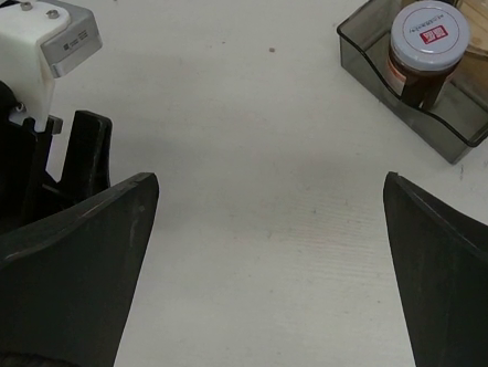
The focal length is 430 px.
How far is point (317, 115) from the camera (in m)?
0.436
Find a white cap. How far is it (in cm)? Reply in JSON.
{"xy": [431, 35], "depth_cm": 34.3}
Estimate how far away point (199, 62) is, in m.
0.474
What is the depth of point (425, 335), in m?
0.107
